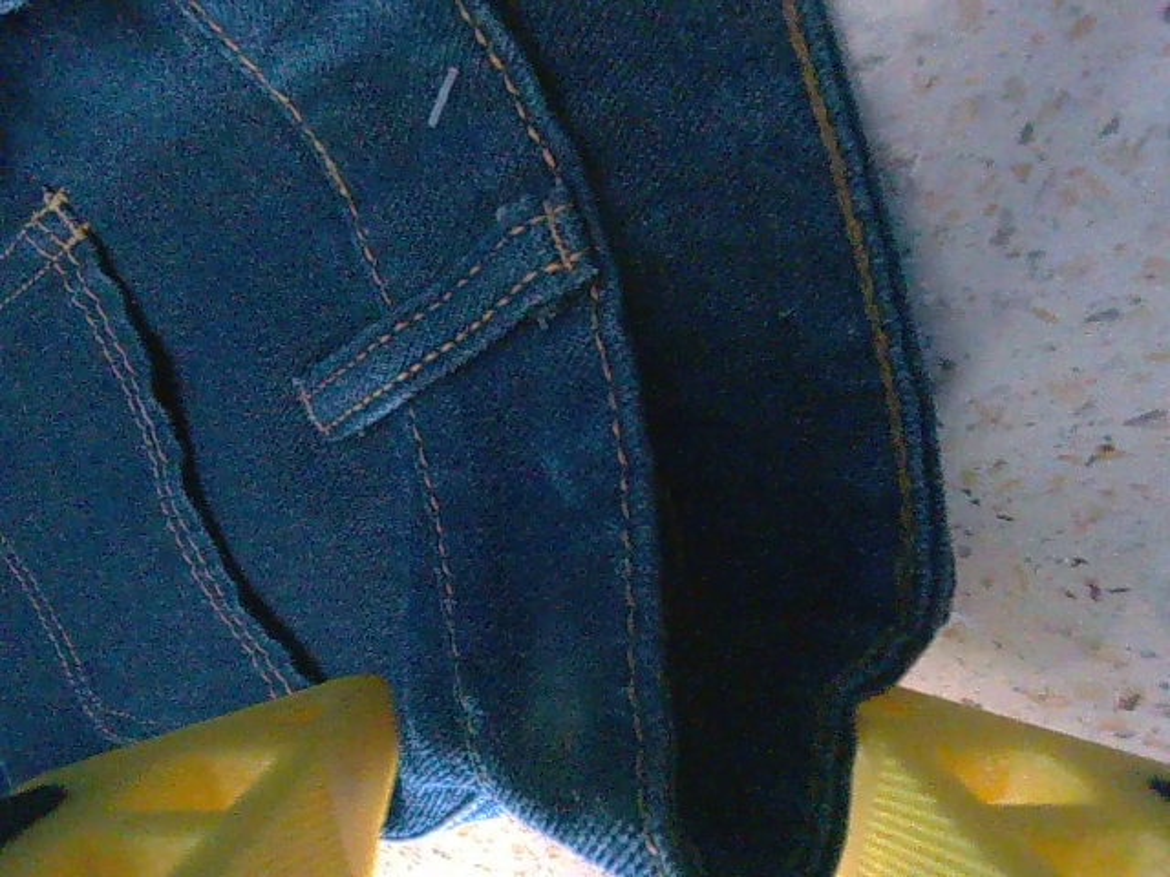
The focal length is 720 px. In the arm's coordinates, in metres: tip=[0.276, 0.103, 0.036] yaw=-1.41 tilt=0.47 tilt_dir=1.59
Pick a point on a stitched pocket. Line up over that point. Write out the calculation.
Stitched pocket: at (132, 640)
Going straight down, the gripper lands at: (610, 693)
Offset right in the picture ≈ -0.141 m
Offset up in the picture ≈ -0.047 m (measured parallel to the ground, though from here the point appears above the landing spot)
Picture right, in the arm's axes = (cos(yaw), sin(yaw)) = (cos(-1.41), sin(-1.41)) = (0.160, -0.987)
Picture up, in the arm's axes = (-sin(yaw), cos(yaw)) = (0.987, 0.160)
Move = offset right × picture right + offset up × picture up = -0.141 × (0.160, -0.987) + (-0.047) × (0.987, 0.160) = (-0.069, 0.132) m
New position = tip + move = (0.276, 0.103) + (-0.069, 0.132) = (0.207, 0.235) m
Distance to move = √((-0.069)² + 0.132²) = 0.149 m
Lined up already (within 0.02 m)? 0.149 ≥ 0.02, so no
